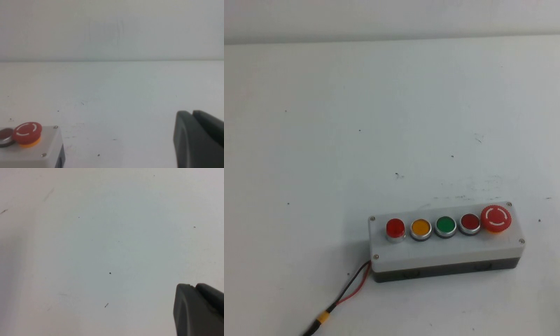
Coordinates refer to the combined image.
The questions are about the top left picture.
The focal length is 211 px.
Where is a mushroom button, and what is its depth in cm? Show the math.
Pixel: (27, 131)
Edges: (27, 122), (27, 147)
Span in the image = 147 - 122 = 25 px
Physical span: about 3.6 cm
Depth = focal length * physical span / span in the image = 211 * 3.6 / 25 = 30.4 cm
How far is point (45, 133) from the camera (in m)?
0.320
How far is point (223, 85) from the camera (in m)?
0.567
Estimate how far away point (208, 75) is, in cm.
63.1
